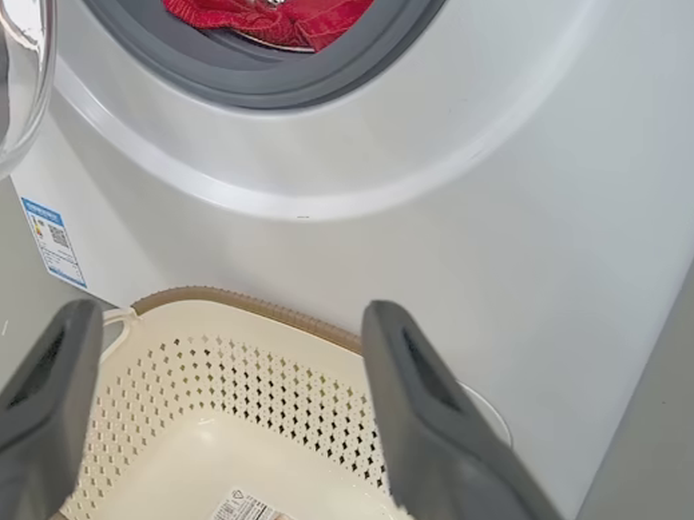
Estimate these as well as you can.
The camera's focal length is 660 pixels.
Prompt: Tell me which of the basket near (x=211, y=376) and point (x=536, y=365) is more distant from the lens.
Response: the basket near (x=211, y=376)

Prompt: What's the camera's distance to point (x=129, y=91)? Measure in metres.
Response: 0.524m

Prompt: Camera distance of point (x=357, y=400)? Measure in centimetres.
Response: 54.7cm

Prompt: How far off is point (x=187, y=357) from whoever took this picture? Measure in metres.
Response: 0.598m

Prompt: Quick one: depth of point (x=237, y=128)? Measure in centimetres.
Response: 49.3cm

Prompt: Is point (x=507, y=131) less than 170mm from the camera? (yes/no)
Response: no

